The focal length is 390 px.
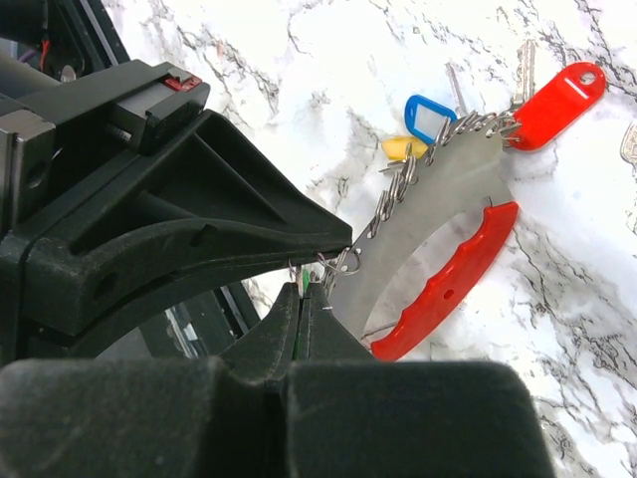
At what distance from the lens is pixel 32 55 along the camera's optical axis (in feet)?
1.465

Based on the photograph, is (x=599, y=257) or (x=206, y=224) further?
(x=599, y=257)

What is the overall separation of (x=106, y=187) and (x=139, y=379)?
0.250 ft

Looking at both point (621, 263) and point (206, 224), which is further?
point (621, 263)

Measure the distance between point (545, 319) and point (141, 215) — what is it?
0.665 feet

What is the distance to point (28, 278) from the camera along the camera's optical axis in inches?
3.08

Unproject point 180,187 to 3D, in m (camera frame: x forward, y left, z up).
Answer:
(0.133, 0.048, 0.018)

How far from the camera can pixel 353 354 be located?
8.2 centimetres

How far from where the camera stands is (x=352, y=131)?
0.254m

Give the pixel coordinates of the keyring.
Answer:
(453, 264)

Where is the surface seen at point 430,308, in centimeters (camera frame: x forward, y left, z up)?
(22.1, -6.2, -3.8)

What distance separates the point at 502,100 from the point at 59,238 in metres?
0.210

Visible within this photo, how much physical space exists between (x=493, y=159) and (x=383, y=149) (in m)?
0.077

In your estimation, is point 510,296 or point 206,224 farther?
point 510,296

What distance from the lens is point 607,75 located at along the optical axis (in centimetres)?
18.1

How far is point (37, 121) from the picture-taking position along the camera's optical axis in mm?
74

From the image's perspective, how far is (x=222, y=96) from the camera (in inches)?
12.24

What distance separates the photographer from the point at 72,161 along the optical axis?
0.348 ft
